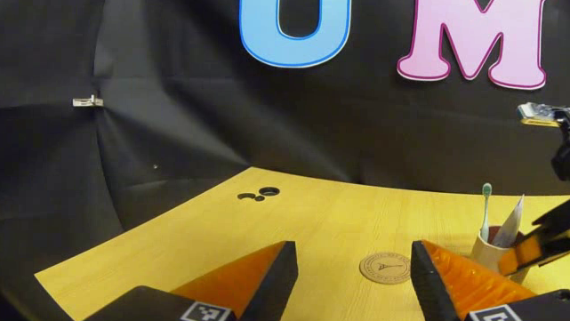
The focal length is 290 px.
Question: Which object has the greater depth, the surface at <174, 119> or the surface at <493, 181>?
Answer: The surface at <174, 119>

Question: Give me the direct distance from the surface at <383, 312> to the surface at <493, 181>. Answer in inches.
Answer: 21.1 in

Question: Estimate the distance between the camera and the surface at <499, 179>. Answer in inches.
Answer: 23.7 in

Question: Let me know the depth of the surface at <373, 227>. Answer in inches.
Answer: 22.5 in

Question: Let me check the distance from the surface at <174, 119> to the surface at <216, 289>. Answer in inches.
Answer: 31.8 in

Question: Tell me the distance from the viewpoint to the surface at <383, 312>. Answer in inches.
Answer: 13.2 in

